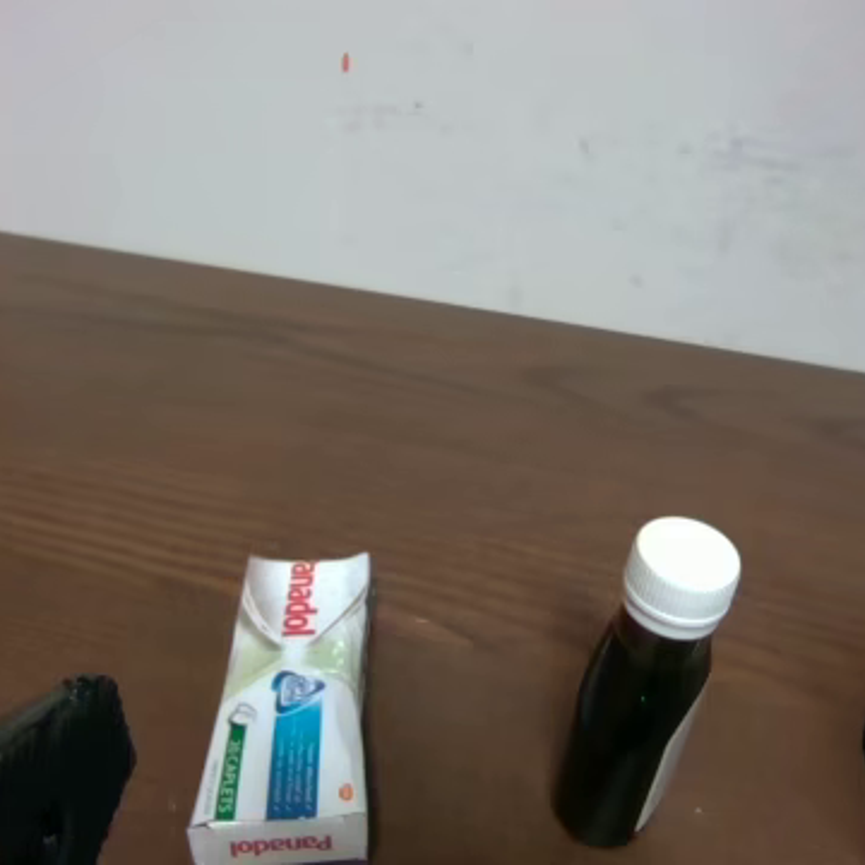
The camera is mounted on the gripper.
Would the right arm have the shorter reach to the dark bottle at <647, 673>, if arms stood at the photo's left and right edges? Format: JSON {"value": "yes"}
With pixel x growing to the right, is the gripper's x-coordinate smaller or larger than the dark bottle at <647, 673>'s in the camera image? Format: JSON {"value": "smaller"}
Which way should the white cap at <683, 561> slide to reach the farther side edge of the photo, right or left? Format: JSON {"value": "left"}
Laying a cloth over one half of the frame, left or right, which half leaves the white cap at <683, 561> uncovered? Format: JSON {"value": "left"}
